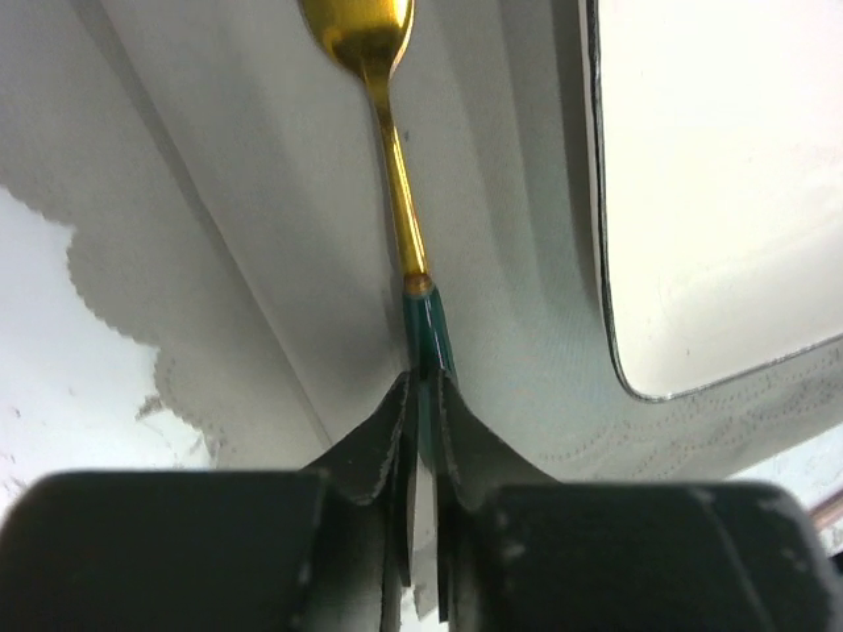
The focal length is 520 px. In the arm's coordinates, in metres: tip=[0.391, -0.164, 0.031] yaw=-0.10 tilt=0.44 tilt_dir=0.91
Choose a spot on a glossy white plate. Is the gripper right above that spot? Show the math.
Glossy white plate: at (718, 95)
Spot straight below the gripper: (423, 381)
Offset right in the image ≈ 0.077 m
Offset up in the image ≈ 0.074 m
Image right, in the arm's axes = (cos(yaw), sin(yaw)) = (cos(-0.10), sin(-0.10)) = (0.995, -0.100)
Image up, in the arm's axes = (-sin(yaw), cos(yaw)) = (0.100, 0.995)
Move = offset right × image right + offset up × image up = 0.077 × (0.995, -0.100) + 0.074 × (0.100, 0.995) = (0.084, 0.066) m
Goal = tip + move = (0.391, -0.164) + (0.084, 0.066) = (0.475, -0.098) m
Length of the move = √(0.084² + 0.066²) = 0.107 m
Lined up (within 0.02 m)? 0.107 ≥ 0.02, so no
